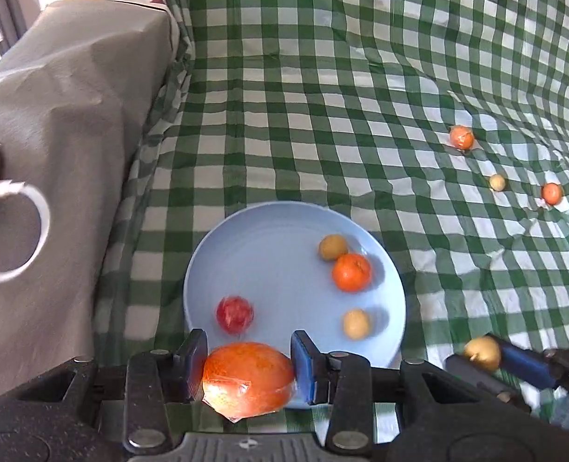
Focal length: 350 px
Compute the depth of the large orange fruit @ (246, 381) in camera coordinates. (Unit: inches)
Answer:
About 4.5 in
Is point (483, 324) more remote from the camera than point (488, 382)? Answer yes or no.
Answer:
Yes
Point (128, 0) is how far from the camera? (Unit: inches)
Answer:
About 15.0 in
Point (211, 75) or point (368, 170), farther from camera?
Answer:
Point (211, 75)
